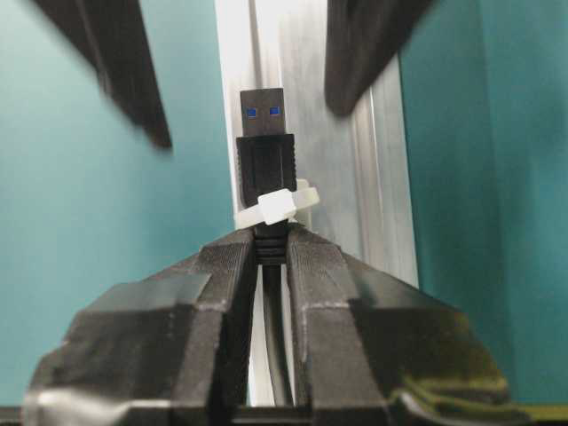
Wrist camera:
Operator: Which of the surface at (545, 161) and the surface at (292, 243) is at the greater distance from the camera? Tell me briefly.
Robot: The more distant is the surface at (545, 161).
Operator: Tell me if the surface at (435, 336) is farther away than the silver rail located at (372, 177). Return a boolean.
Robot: false
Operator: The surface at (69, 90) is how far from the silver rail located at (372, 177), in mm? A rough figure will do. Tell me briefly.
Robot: I'd say 112 mm.
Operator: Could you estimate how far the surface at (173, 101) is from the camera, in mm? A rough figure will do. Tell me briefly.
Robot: About 210 mm.
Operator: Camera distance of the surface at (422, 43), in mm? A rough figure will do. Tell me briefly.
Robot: Estimated at 218 mm.
